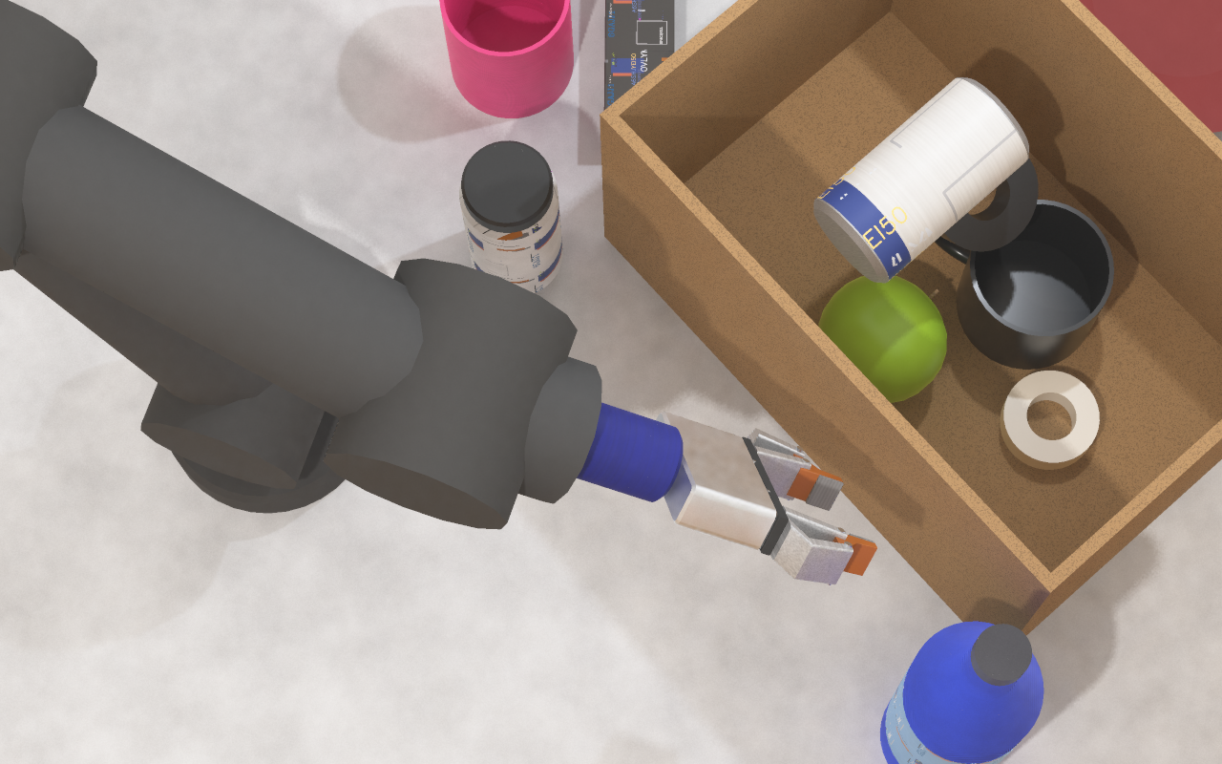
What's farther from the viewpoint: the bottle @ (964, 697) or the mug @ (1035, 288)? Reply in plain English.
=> Of the bottle @ (964, 697) and the mug @ (1035, 288), the camera is farther from the mug.
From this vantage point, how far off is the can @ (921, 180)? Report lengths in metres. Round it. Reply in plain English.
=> The camera sees the can @ (921, 180) at a depth of 1.6 m.
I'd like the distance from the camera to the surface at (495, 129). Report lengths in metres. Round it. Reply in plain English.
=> From the lens, the surface at (495, 129) is about 1.8 m away.
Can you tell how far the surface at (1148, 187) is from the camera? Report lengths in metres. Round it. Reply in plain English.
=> Measured from the camera, the surface at (1148, 187) is 1.7 m away.
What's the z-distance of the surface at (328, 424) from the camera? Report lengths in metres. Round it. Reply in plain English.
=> Seen from the camera, the surface at (328, 424) lies at a depth of 1.7 m.
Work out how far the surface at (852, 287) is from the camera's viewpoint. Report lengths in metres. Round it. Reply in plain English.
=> From the look of it, the surface at (852, 287) is 1.7 m from the camera.
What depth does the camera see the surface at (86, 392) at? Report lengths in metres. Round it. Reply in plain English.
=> The distance from the camera to the surface at (86, 392) is 1.7 m.
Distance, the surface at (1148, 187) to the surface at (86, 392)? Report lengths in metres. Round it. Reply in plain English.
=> Measured point to point, the surface at (1148, 187) and the surface at (86, 392) are 0.7 m apart.
